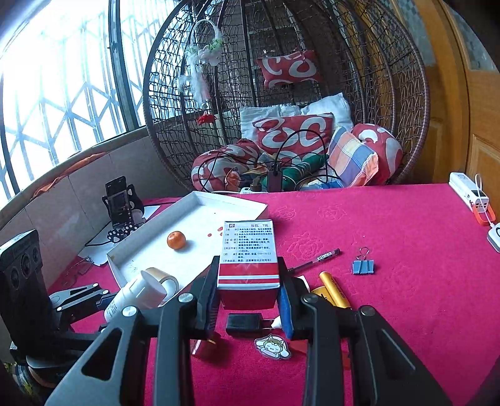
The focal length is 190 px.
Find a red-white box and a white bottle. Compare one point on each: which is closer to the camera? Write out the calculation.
Red-white box: at (249, 275), depth ≈ 9.3 cm
White bottle: at (143, 292), depth ≈ 12.6 cm
Depths: 9.3 < 12.6
Closer: red-white box
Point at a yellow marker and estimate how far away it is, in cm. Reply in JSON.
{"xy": [334, 289], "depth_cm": 21.1}
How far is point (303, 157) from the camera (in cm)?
77.7
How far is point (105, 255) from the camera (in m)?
0.402
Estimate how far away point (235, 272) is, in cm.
9.5
